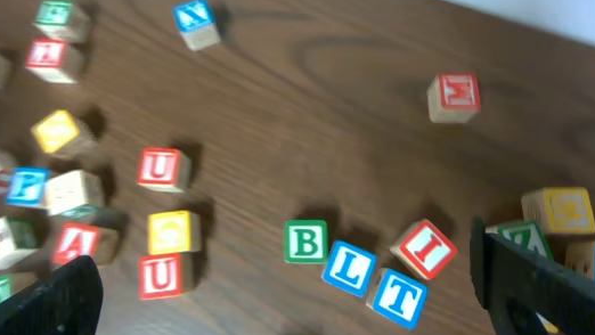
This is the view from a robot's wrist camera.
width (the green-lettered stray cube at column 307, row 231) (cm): 3.0
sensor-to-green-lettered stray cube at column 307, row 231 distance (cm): 26.8
